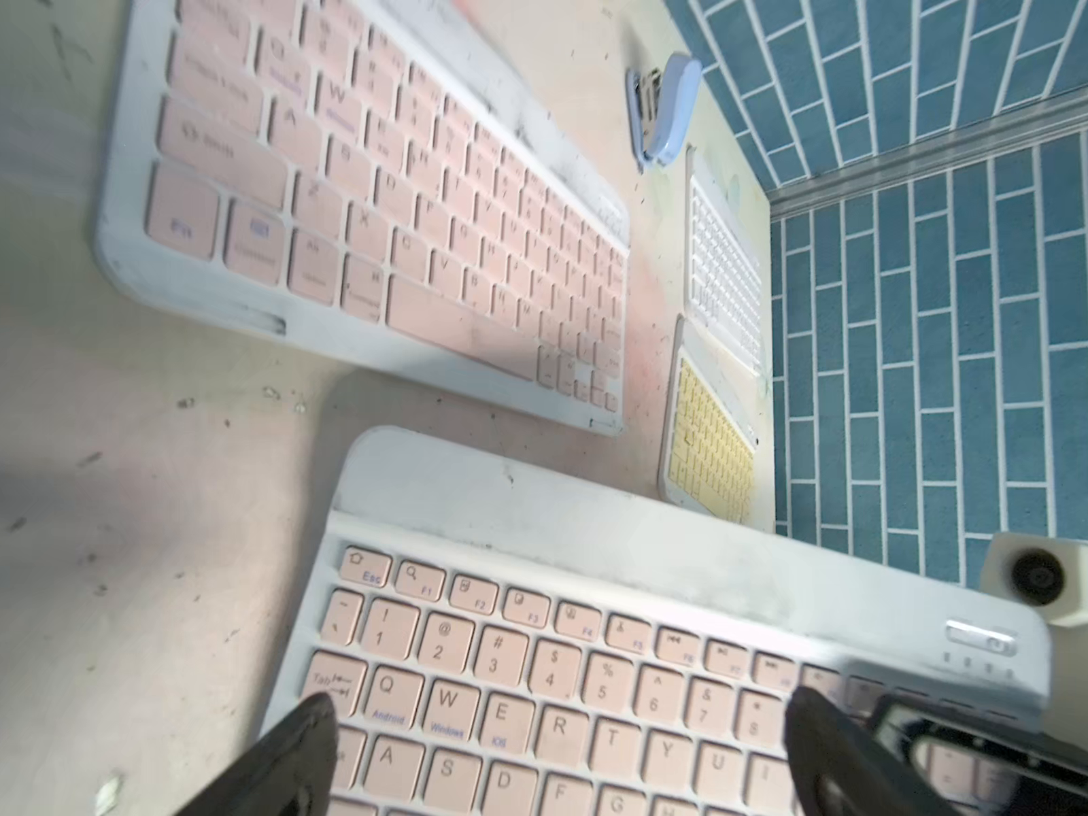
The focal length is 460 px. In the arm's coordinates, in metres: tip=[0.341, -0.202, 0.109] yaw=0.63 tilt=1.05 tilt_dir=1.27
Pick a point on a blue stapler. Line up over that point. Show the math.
Blue stapler: pixel (659, 94)
Where the gripper would land: (407, 642)
Error right in the image ≈ 0.196 m
Error up in the image ≈ 0.283 m
Image right, in the arm's axes = (cos(yaw), sin(yaw)) = (cos(0.63), sin(0.63)) = (0.808, 0.589)
Image up, in the arm's axes = (-sin(yaw), cos(yaw)) = (-0.589, 0.808)
Move = error right × image right + error up × image up = 0.196 × (0.808, 0.589) + 0.283 × (-0.589, 0.808) = (-0.008, 0.344) m
New position = tip + move = (0.341, -0.202) + (-0.008, 0.344) = (0.333, 0.142) m
Distance to move = √((-0.008)² + 0.344²) = 0.344 m
Already lined up (within 0.02 m)? 0.344 ≥ 0.02, so no
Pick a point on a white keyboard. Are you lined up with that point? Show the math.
White keyboard: pixel (333, 205)
Where the gripper would land: (407, 642)
Error right in the image ≈ -0.008 m
Error up in the image ≈ 0.125 m
Image right, in the arm's axes = (cos(yaw), sin(yaw)) = (cos(0.63), sin(0.63)) = (0.808, 0.589)
Image up, in the arm's axes = (-sin(yaw), cos(yaw)) = (-0.589, 0.808)
Move = error right × image right + error up × image up = -0.008 × (0.808, 0.589) + 0.125 × (-0.589, 0.808) = (-0.080, 0.096) m
New position = tip + move = (0.341, -0.202) + (-0.080, 0.096) = (0.261, -0.106) m
Distance to move = √((-0.080)² + 0.096²) = 0.125 m
Lined up (within 0.02 m)? 0.125 ≥ 0.02, so no
